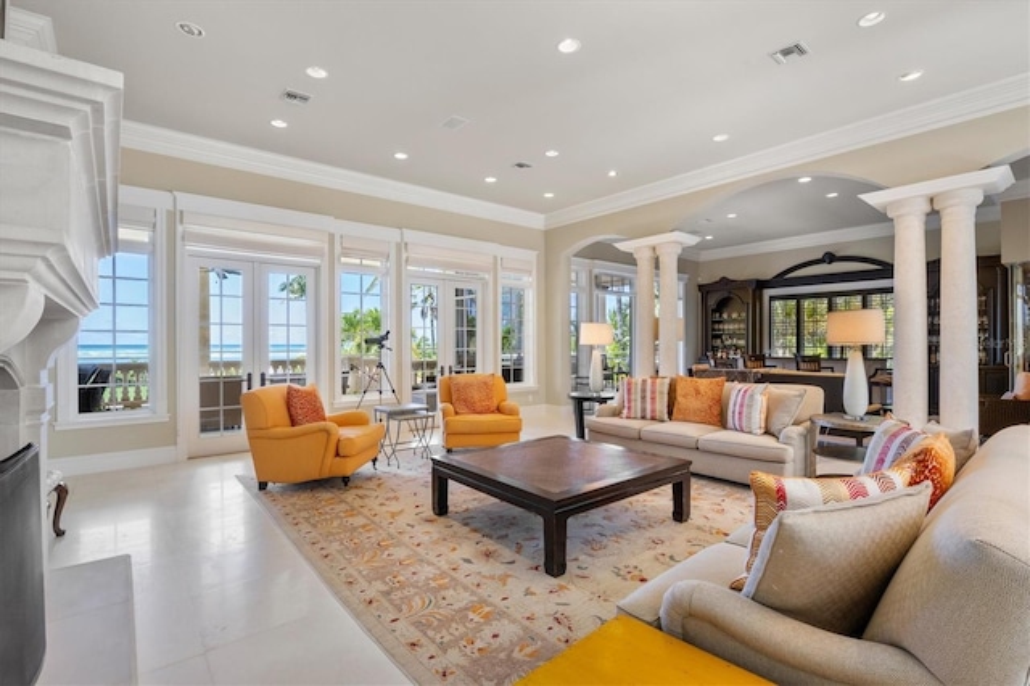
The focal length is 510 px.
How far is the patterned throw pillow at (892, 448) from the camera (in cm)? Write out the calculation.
Edge pixels: (859, 473), (912, 426)
True size: about 29.3 cm
Size in pixels = sqrt((912 - 859)^2 + (473 - 426)^2) = 71 px
Depth = focal length * true size / size in pixels = 510 * 29.3 / 71 = 210.5 cm
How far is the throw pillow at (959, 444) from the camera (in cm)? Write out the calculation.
Edge pixels: (928, 422), (964, 466)
True size: about 23.8 cm
Size in pixels = sqrt((964 - 928)^2 + (466 - 422)^2) = 57 px
Depth = focal length * true size / size in pixels = 510 * 23.8 / 57 = 212.9 cm
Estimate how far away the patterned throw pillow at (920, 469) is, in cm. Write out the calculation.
Edge pixels: (908, 485), (951, 445)
True size: about 19.3 cm
Size in pixels = sqrt((951 - 908)^2 + (485 - 445)^2) = 59 px
Depth = focal length * true size / size in pixels = 510 * 19.3 / 59 = 166.8 cm
